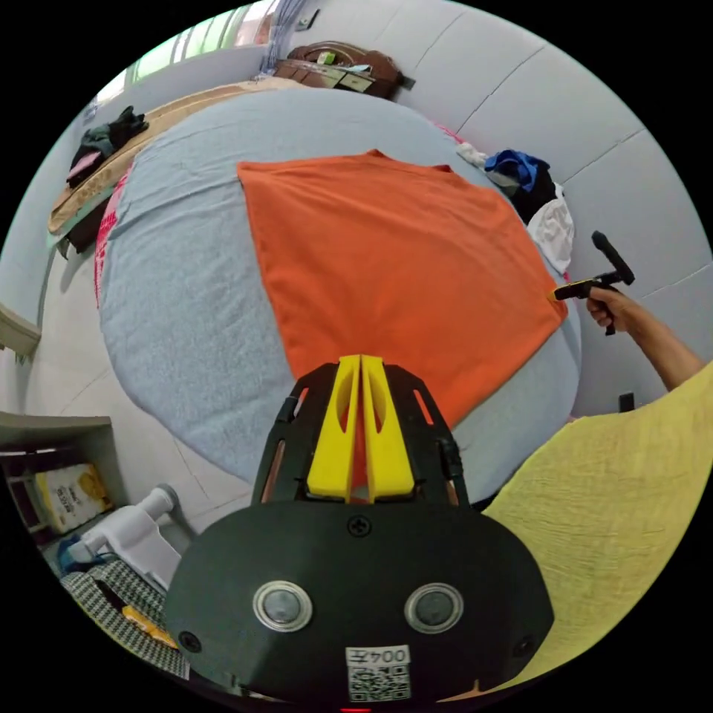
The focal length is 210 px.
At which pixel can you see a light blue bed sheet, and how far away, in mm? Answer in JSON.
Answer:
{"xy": [186, 282], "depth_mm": 183}

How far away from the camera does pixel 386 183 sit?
0.311 metres

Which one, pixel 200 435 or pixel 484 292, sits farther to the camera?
pixel 484 292

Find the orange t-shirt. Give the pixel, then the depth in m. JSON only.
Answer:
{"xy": [386, 252], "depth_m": 0.267}

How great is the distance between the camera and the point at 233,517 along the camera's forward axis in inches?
1.72

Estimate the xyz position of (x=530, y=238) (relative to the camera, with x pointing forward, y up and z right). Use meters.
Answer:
(0.508, 0.437, 0.595)

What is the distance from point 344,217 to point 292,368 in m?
0.223

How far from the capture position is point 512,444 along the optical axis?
29.9 centimetres

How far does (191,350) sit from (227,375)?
1.99 inches

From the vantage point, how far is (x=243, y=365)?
0.194 metres

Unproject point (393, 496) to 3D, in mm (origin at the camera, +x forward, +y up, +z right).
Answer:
(60, -44, 11)

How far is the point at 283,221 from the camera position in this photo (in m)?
0.218

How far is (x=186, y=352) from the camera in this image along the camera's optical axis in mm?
175

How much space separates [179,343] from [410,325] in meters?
0.268

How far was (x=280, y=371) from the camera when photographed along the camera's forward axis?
20.5 cm

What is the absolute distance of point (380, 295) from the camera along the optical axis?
24.7cm

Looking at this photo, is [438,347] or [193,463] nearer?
[193,463]

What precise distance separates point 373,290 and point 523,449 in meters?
0.394

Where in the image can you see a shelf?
(56, 422)
